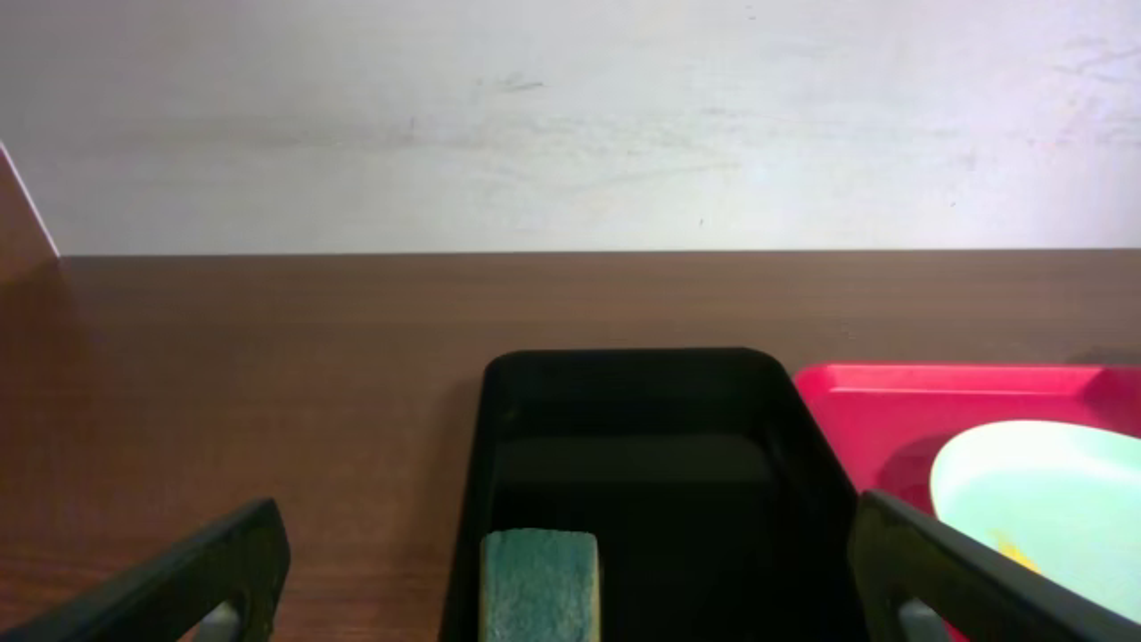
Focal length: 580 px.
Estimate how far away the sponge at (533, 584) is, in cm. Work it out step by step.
Real span ≈ 5.0 cm
Edge pixels: (480, 584), (598, 584)
Span in the image = 598 − 480 = 118 px
Distance from the camera = focal length × real span ÷ span in the image = 580 × 5.0 ÷ 118 = 24.6 cm
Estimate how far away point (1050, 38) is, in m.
0.528
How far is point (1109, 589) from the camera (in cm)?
26.8
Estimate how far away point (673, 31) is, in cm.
52.8
